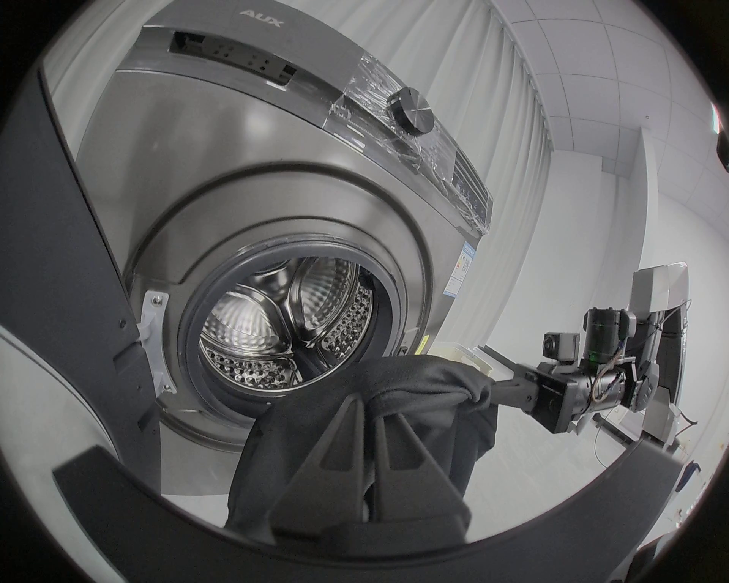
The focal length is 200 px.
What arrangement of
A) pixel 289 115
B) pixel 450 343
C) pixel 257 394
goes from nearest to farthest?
1. pixel 289 115
2. pixel 257 394
3. pixel 450 343

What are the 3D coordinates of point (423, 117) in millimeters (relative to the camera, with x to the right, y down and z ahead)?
(72, -208, 183)

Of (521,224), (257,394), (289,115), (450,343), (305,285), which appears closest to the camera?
(289,115)

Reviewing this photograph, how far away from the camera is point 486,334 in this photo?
195.6 cm

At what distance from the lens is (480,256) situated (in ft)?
4.16

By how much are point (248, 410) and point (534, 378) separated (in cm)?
39.6

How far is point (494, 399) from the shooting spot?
16.9 cm

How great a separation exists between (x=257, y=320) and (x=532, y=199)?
7.902 ft

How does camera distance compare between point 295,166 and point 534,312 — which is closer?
point 295,166

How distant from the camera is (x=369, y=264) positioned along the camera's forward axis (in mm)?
272

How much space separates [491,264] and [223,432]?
1765mm

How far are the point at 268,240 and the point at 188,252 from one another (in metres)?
0.08

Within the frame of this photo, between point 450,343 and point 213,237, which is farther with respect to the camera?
point 450,343

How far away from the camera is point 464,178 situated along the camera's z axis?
30.8 cm

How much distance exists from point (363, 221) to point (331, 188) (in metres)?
0.06

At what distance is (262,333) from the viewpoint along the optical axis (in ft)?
1.76

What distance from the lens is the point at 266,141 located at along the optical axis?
0.14 m

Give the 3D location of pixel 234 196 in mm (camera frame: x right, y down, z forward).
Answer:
(-120, -89, 153)

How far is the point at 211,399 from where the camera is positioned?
21.4cm

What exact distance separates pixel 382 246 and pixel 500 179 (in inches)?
53.94

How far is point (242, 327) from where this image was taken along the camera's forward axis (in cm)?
48.5

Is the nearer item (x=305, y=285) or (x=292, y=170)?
(x=292, y=170)

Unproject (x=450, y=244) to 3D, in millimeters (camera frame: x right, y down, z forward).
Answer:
(167, -90, 355)
